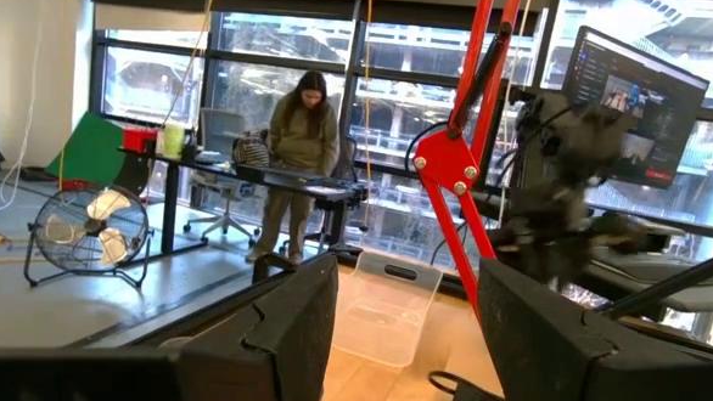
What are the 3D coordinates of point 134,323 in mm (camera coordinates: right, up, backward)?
(-1112, -619, -1986)

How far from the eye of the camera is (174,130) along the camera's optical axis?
2.459 meters

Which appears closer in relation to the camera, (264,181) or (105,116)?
(264,181)

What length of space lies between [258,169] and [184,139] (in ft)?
2.053

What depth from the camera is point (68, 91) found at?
3902 mm

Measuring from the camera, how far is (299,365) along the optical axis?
0.233 feet

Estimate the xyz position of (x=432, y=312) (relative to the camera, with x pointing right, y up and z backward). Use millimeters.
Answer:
(130, -193, -668)

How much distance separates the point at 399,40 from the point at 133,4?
258.1 cm

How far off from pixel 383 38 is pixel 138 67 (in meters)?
2.464

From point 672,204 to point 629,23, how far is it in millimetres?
1379

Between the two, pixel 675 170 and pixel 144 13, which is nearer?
pixel 675 170

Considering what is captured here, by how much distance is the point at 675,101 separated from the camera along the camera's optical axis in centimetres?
115.4

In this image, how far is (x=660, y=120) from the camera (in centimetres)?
115.4

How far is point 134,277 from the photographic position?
2.475 metres

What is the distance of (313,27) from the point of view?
11.343 feet

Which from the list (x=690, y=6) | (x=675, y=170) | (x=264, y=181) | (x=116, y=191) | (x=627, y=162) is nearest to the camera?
(x=627, y=162)

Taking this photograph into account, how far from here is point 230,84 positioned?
3.733 m

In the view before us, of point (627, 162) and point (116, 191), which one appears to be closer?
point (627, 162)

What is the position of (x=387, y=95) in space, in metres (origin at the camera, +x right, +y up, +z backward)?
(0.265, 0.891, -3.345)

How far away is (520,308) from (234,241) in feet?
11.863

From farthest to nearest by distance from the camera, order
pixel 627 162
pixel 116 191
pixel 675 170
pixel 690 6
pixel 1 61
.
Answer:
pixel 1 61, pixel 690 6, pixel 116 191, pixel 675 170, pixel 627 162

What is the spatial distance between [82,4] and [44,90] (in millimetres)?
899

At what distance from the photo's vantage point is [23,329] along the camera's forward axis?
1.800 meters
